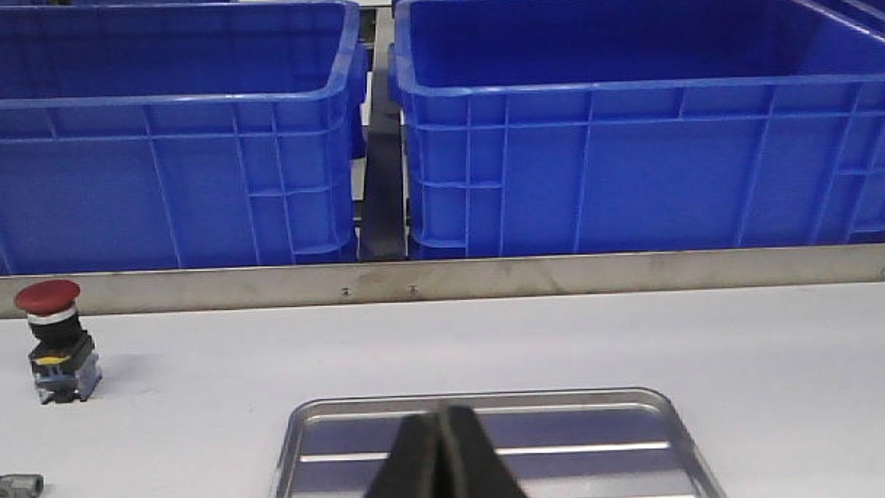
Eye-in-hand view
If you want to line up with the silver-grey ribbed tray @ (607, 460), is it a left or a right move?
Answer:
right
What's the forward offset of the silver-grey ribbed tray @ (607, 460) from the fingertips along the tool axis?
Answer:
around 9.9 inches
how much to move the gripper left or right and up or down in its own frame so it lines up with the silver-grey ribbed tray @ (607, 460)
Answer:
right by 3.9 inches; down by 7.0 inches
